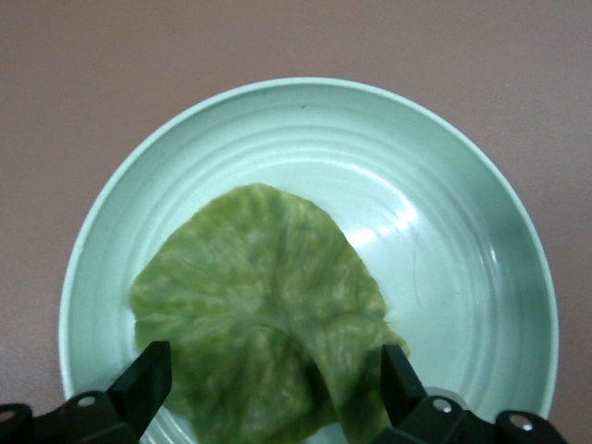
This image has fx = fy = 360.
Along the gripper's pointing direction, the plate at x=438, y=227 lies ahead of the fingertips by 1.6 cm.
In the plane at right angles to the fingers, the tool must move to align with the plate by 7.9 cm to the right and 6.1 cm up.
